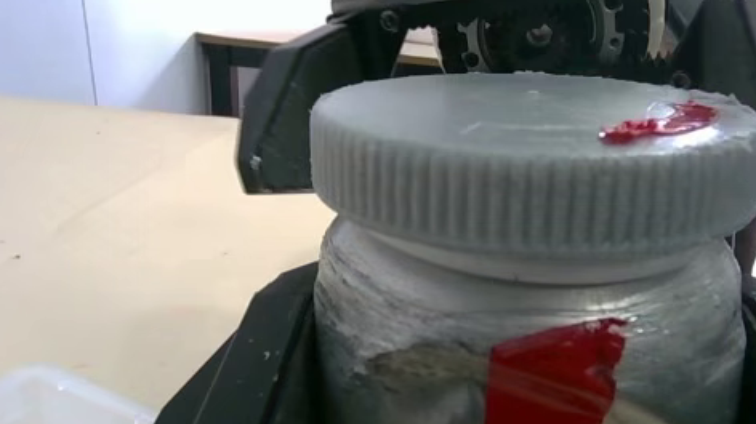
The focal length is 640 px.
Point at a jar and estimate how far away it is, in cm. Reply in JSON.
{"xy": [529, 285], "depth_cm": 6.1}
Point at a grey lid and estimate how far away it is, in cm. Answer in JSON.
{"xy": [473, 162], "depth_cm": 5.7}
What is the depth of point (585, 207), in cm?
5.7
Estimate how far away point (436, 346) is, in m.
0.063
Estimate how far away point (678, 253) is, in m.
0.063
